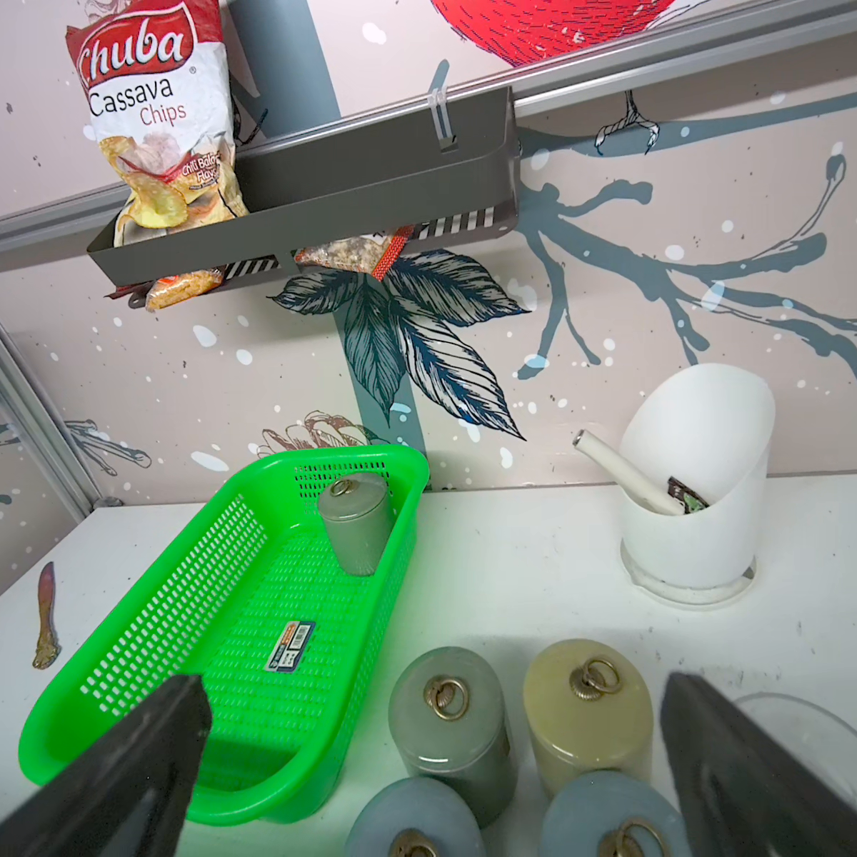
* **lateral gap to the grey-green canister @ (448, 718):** Right: 1 centimeter
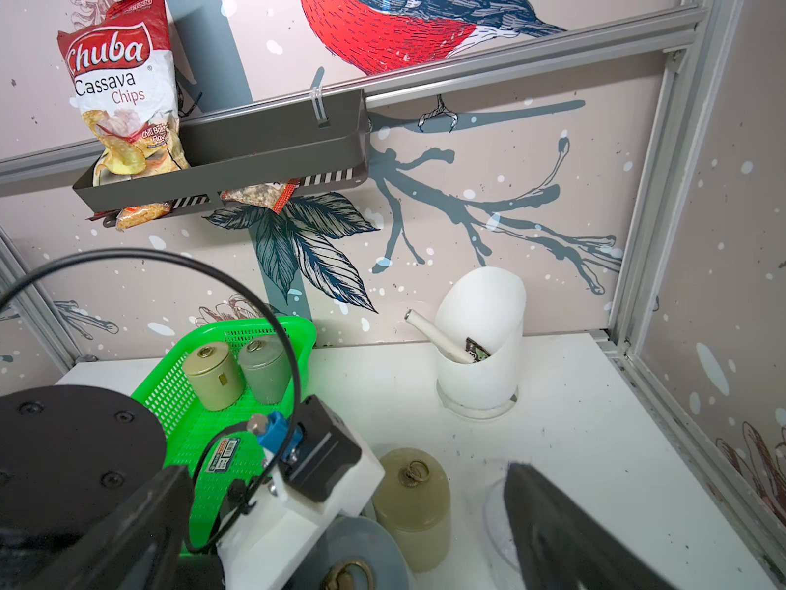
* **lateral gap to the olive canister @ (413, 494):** Right: 6 centimeters
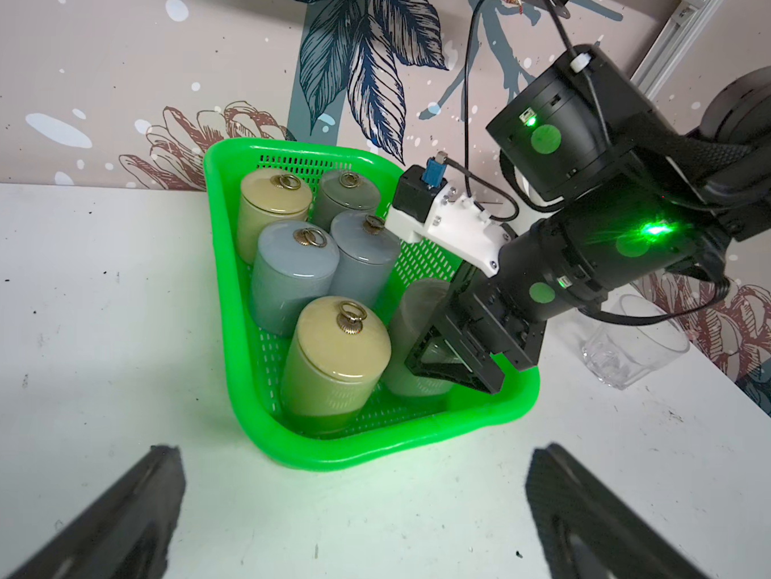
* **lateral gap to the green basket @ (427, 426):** Right: 5 centimeters
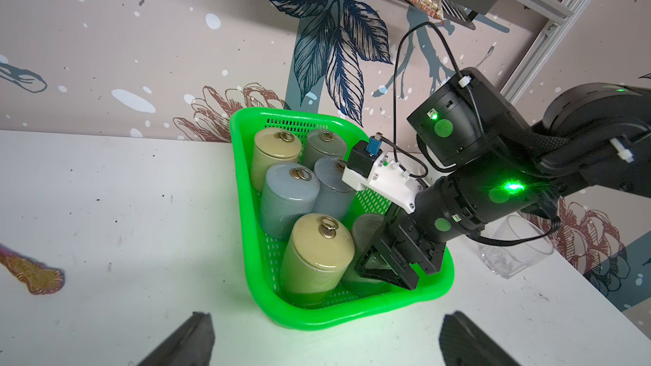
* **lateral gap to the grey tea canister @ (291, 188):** Left: 5 centimeters
